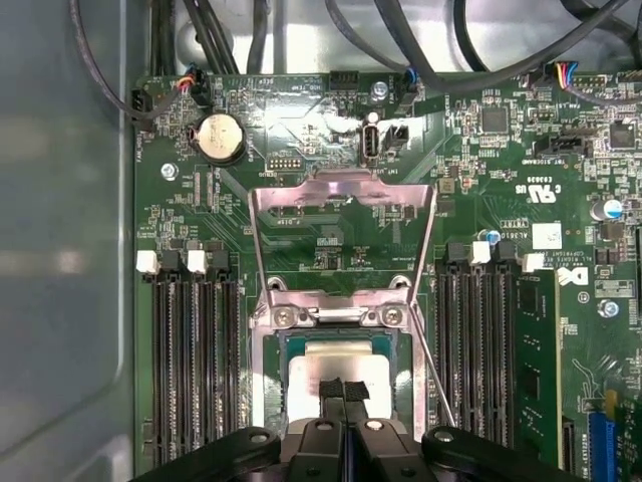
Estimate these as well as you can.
### How far from the camera would you say point (39,111) is?
[A] 1.5 centimetres
[B] 3.0 centimetres
[C] 12.2 centimetres
[D] 6.0 centimetres
[C] 12.2 centimetres

### Which is closest to the camera between point (119,128) and point (69,139)?
[A] point (69,139)
[B] point (119,128)
[A] point (69,139)

### Report the depth value at point (176,423).
[A] 34.7 centimetres
[B] 4.3 centimetres
[C] 8.7 centimetres
[D] 17.4 centimetres
[D] 17.4 centimetres

### distance point (292,192) and point (119,128)
[A] 8.0 centimetres
[B] 16.3 centimetres
[C] 4.0 centimetres
[D] 33.1 centimetres
[A] 8.0 centimetres

